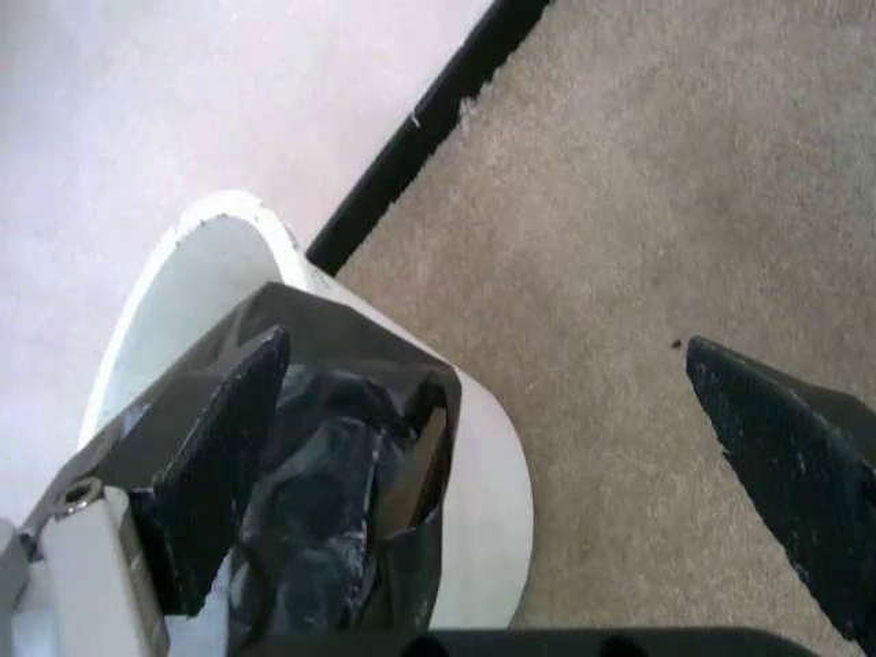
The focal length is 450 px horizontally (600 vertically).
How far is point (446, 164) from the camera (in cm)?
52.1
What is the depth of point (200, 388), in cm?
8.9
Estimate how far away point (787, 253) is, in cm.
30.8
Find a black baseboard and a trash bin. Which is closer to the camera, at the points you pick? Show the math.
Black baseboard: at (494, 41), depth ≈ 48.0 cm
Trash bin: at (229, 245), depth ≈ 28.2 cm
Compare the depths: 28.2 < 48.0
Closer: trash bin
